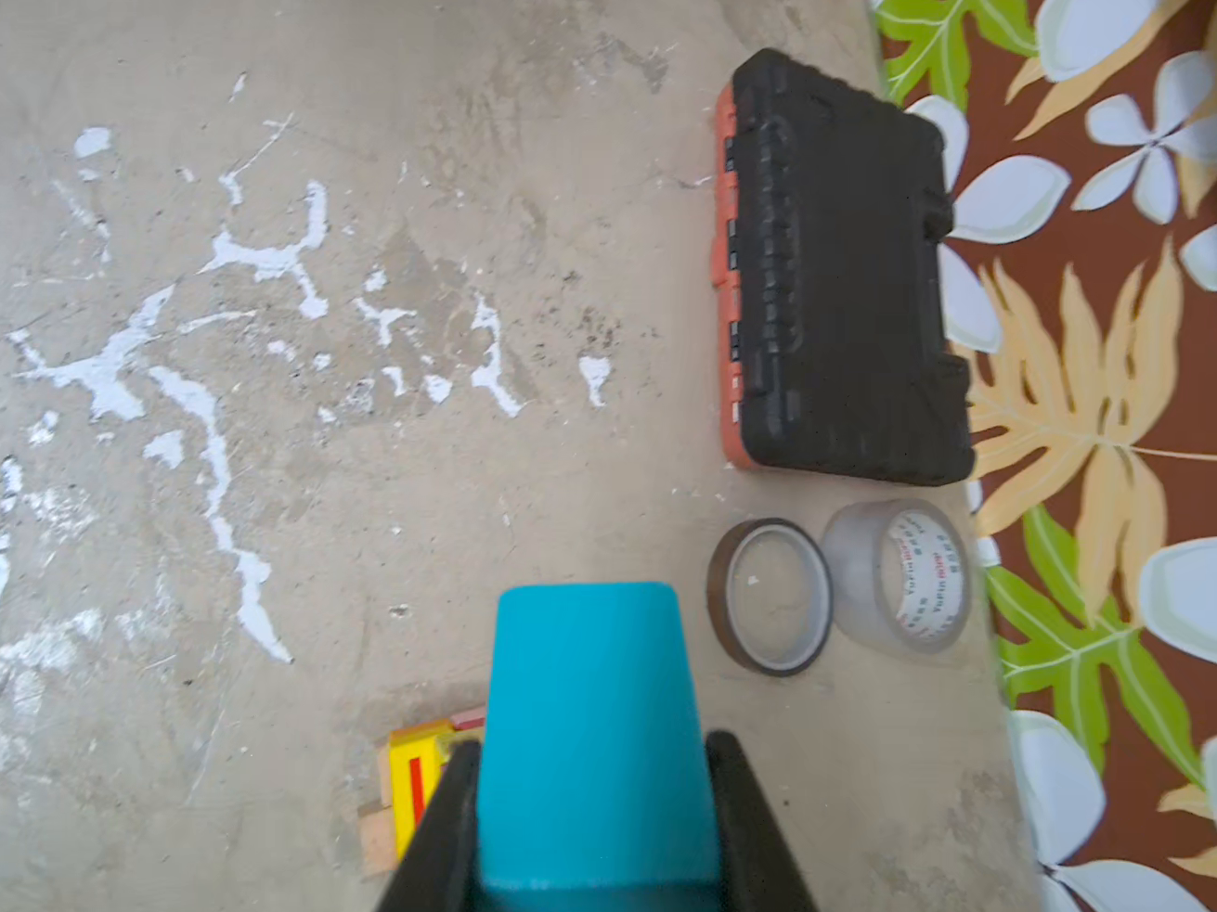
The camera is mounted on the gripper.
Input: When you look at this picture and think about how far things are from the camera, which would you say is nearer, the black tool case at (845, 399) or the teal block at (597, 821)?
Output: The teal block is closer.
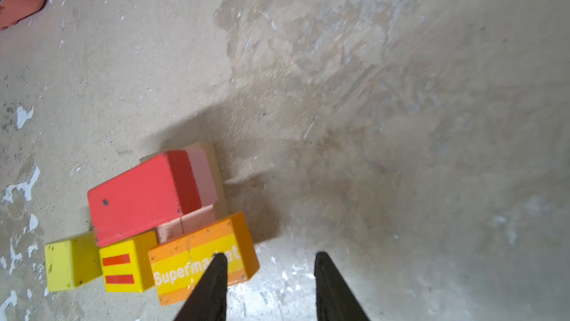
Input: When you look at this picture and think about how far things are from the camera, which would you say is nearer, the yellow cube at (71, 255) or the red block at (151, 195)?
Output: The red block is closer.
